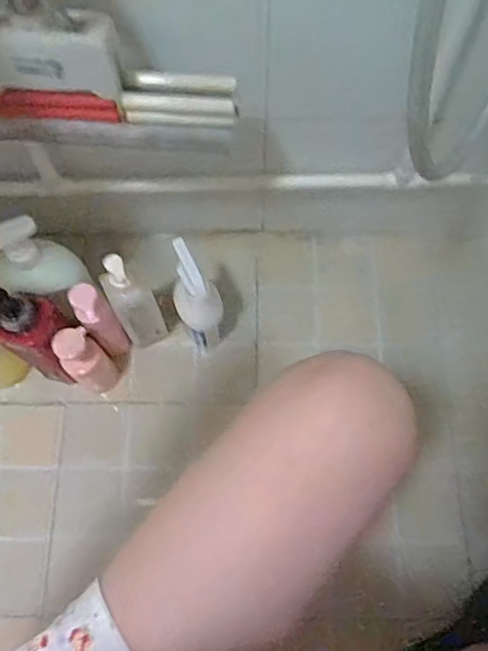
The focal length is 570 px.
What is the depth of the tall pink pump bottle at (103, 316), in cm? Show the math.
Opposite edges: (75, 285), (123, 356)
Actual size ≈ 12.6 cm
Size in pixels = √((123 − 75)² + (356 − 285)²) = 86 px
Distance = focal length × actual size ÷ size in pixels = 570 × 12.6 ÷ 86 = 83.5 cm
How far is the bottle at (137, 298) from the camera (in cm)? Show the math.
Opposite edges: (107, 254), (156, 343)
Actual size ≈ 14.7 cm
Size in pixels = √((156 − 107)² + (343 − 254)²) = 102 px
Distance = focal length × actual size ÷ size in pixels = 570 × 14.7 ÷ 102 = 82.1 cm
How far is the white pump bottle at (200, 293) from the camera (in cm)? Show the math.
Opposite edges: (177, 237), (203, 350)
Actual size ≈ 17.4 cm
Size in pixels = √((203 − 177)² + (350 − 237)²) = 116 px
Distance = focal length × actual size ÷ size in pixels = 570 × 17.4 ÷ 116 = 85.5 cm
